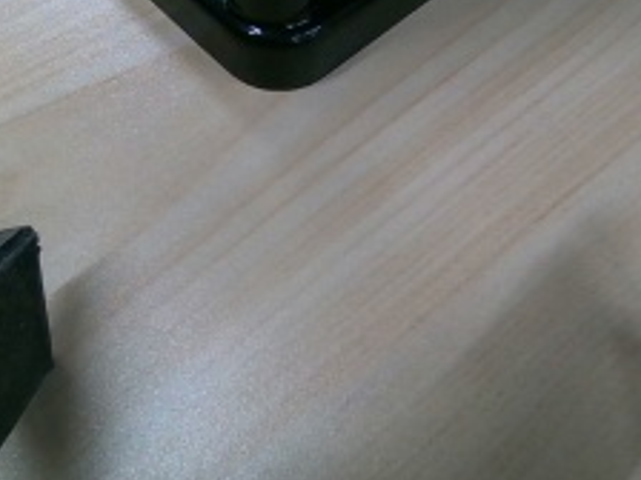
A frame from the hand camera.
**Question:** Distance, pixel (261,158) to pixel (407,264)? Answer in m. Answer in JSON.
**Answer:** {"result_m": 0.03}

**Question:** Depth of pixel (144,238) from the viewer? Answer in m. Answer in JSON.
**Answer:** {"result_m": 0.10}

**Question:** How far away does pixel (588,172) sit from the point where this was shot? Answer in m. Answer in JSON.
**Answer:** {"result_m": 0.11}

